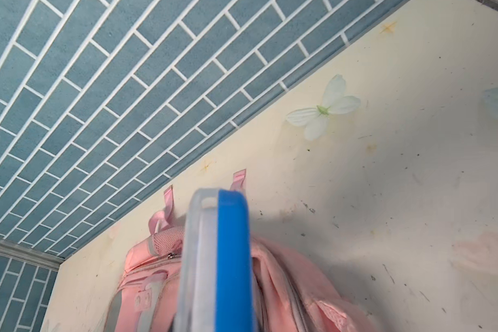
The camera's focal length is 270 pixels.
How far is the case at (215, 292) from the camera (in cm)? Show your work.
Physical span ≈ 1.8 cm
Opposite edges: (179, 292), (252, 292)
Span in pixels = 252 - 179 = 73 px
Distance from the camera = focal length · physical span / span in pixels = 270 · 1.8 / 73 = 6.7 cm
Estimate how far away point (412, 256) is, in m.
0.27
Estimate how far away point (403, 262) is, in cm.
26.8
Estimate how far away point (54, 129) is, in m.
0.57
